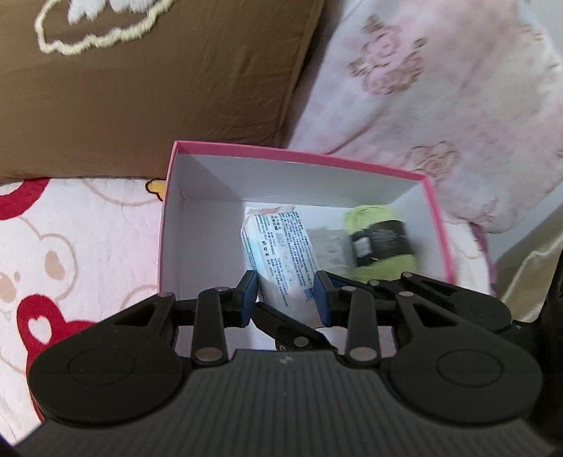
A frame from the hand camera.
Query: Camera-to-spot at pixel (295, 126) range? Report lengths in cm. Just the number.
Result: 30.5
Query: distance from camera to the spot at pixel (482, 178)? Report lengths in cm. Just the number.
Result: 34.5
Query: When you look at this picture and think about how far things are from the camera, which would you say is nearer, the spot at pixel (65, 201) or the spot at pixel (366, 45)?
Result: spot at pixel (366, 45)
